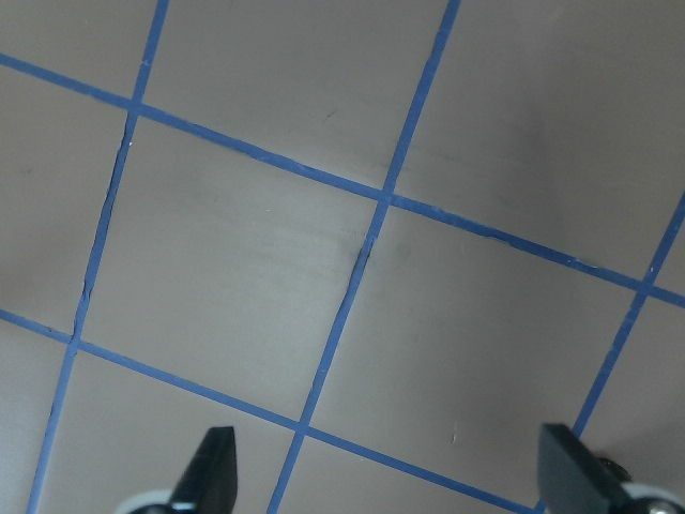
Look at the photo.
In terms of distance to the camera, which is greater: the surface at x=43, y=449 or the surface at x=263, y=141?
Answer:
The surface at x=43, y=449
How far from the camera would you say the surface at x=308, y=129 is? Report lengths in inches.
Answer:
17.2 in
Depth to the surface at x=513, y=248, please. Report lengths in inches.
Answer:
17.2 in
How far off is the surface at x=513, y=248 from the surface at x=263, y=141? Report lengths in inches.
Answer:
9.5 in
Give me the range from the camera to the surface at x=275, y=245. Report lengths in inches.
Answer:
18.0 in
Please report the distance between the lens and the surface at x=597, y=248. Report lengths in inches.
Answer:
17.0 in
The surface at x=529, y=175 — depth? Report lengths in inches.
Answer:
16.8 in
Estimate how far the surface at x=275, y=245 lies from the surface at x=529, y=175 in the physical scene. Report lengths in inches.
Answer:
9.2 in
